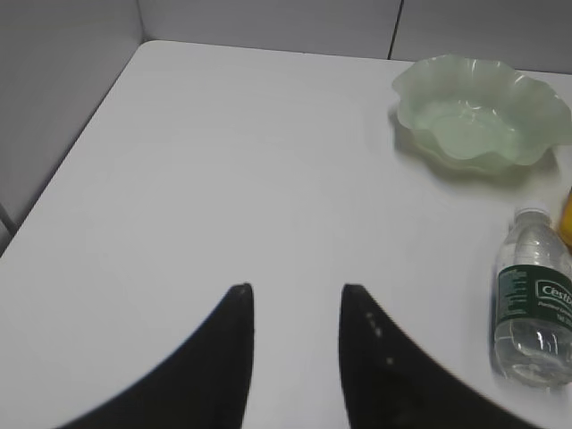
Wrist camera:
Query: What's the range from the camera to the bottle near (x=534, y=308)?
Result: Depth: 32.6 cm.
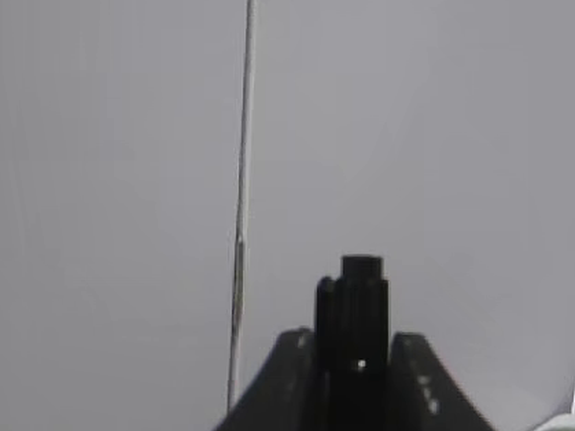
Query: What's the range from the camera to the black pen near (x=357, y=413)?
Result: Depth: 10.9 cm.
